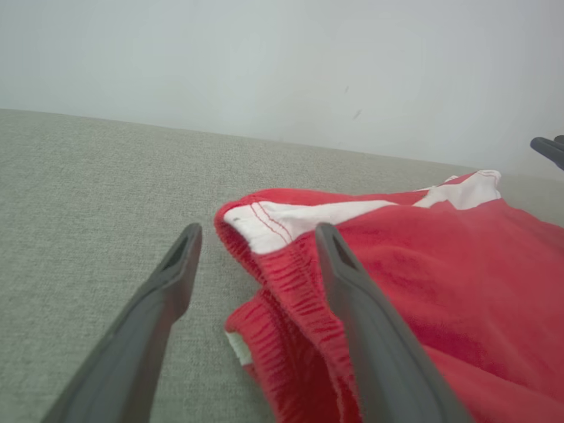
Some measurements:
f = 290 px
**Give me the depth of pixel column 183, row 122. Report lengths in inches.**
18.9 inches

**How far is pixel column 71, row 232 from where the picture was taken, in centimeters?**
15.3 centimeters

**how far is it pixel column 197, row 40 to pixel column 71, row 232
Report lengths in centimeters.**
37.3 centimeters

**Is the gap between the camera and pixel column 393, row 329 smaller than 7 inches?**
Yes

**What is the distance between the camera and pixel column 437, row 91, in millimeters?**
527 millimeters

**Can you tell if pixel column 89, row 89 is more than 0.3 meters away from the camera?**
Yes

